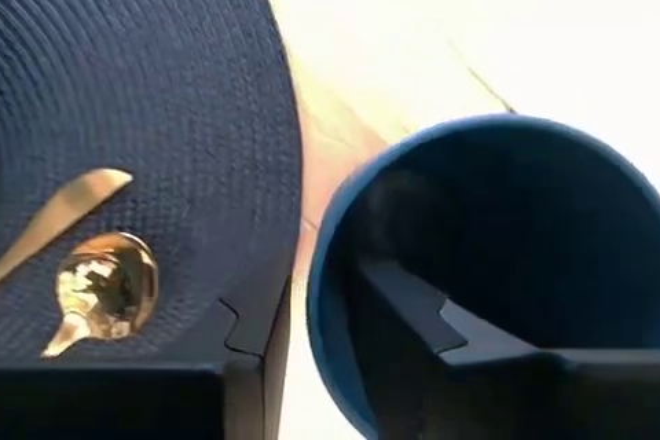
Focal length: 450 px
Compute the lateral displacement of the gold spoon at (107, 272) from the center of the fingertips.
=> My estimate is 8.5 centimetres to the left.
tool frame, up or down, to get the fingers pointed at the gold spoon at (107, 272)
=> Move down.
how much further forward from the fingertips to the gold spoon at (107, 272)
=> 6.2 centimetres forward.
